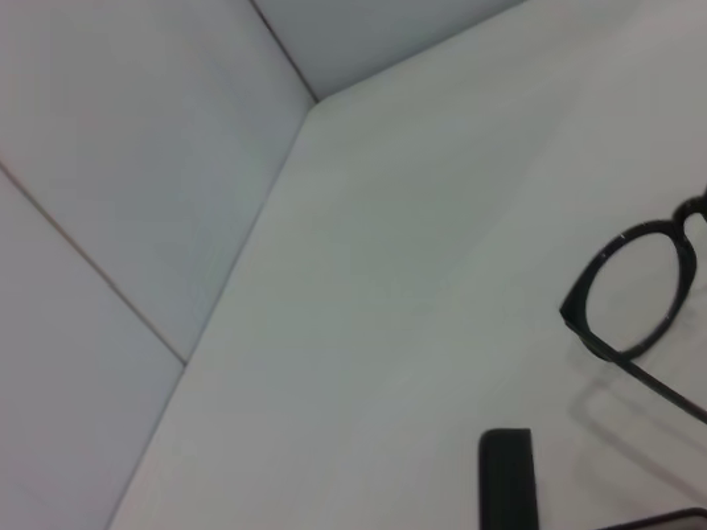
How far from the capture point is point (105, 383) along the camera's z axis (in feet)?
1.614

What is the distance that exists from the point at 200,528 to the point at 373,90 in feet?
1.613

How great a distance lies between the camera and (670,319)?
1.180ft

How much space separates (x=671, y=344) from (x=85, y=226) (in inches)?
13.95

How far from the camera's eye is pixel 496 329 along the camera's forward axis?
0.424m

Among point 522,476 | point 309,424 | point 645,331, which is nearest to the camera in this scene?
point 522,476

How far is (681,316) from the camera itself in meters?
0.364

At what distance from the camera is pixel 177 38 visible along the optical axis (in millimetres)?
671

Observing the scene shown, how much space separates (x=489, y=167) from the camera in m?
0.558

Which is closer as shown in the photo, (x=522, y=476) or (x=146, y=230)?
(x=522, y=476)

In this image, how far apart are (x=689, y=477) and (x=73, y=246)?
371 mm

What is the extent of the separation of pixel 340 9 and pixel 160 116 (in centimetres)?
25.9

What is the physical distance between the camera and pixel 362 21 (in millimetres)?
798

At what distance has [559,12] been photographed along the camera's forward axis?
696mm

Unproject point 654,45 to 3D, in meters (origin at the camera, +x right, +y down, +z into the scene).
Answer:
(0.207, -0.151, 0.564)

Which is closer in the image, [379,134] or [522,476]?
[522,476]

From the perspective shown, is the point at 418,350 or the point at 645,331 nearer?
the point at 645,331

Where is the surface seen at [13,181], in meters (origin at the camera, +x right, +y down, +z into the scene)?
(-0.201, -0.049, 0.478)

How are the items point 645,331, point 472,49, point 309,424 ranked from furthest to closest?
point 472,49 → point 309,424 → point 645,331

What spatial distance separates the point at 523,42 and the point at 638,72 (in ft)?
0.523

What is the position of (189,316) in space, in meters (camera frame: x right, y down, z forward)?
(-0.118, 0.037, 0.579)

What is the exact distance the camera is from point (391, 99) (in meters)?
0.750

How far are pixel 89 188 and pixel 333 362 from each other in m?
0.202
